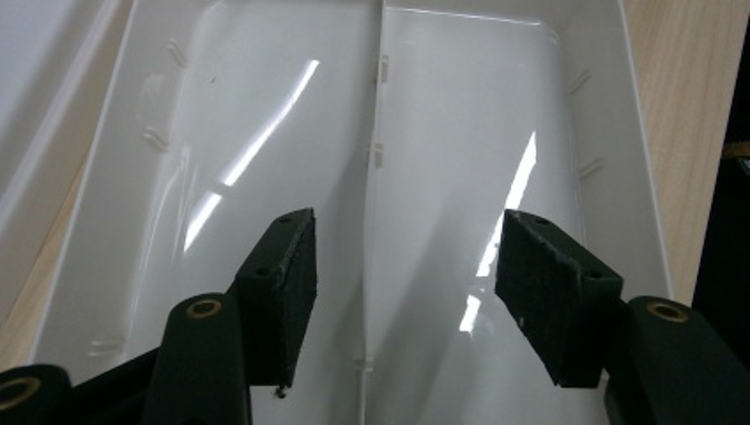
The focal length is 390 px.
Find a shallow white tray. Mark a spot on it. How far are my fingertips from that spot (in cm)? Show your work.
Where the fingertips would meet: at (407, 238), depth ≈ 11.4 cm
Shallow white tray: at (407, 115), depth ≈ 16.2 cm
Ahead = object depth - fingertip depth = 16.2 - 11.4 = 4.8 cm
Right of the fingertips ≈ 0.4 cm
Down from the fingertips ≈ -4.8 cm
Total distance = sqrt(ahead^2 + right^2 + down^2) = sqrt(4.8^2 + 0.4^2 + (-4.8)^2) = 6.8 cm
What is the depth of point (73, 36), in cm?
14.1
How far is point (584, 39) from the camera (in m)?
0.16
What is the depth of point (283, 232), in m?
0.09
